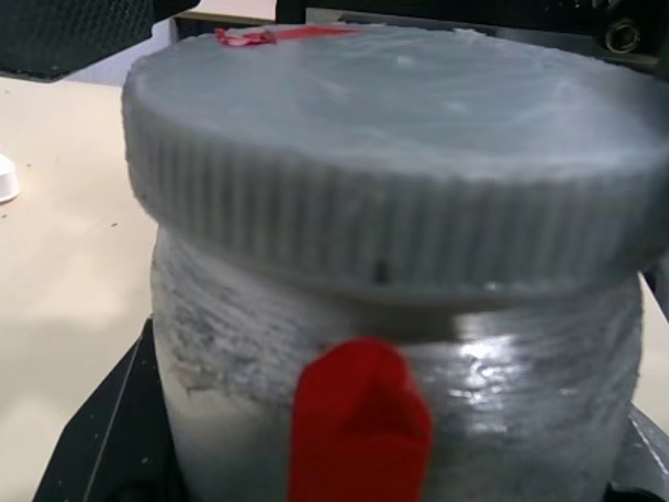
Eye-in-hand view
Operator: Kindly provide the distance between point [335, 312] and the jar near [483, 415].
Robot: Approx. 1.7 cm.
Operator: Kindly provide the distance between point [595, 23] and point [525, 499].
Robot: Approx. 9.0 cm.
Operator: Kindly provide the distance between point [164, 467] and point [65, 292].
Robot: Approx. 28.8 cm.
